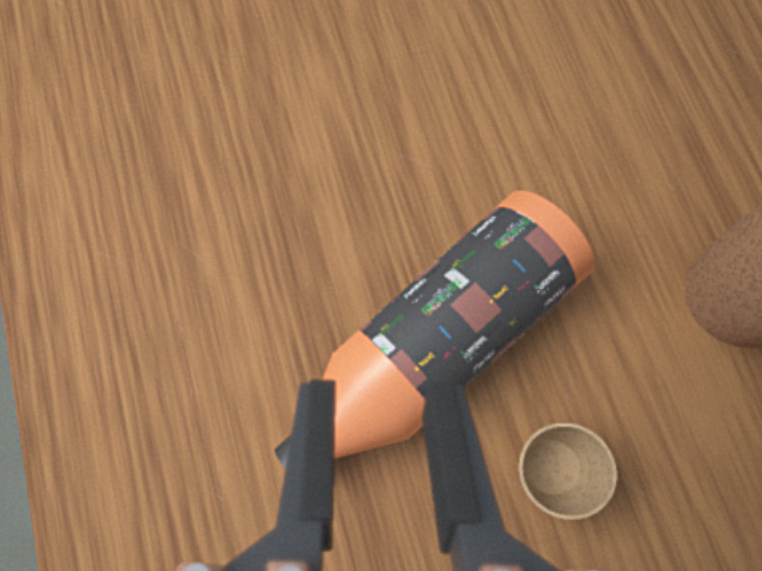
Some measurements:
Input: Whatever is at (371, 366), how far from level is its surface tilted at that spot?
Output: 14 degrees
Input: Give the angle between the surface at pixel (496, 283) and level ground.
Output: 7 degrees
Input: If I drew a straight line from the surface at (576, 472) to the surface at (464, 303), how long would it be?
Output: 5 in
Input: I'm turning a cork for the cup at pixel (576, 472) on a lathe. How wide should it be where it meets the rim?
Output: 2 in
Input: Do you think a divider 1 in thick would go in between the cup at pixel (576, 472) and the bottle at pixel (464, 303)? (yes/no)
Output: yes
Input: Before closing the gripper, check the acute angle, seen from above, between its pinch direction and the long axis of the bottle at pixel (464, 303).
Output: 42 degrees
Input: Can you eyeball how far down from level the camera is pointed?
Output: 74 degrees
